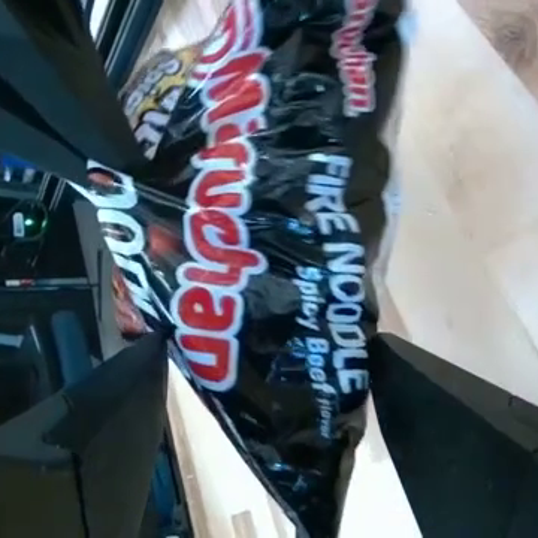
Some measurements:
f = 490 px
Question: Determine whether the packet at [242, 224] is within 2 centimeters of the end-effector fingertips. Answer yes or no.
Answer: no

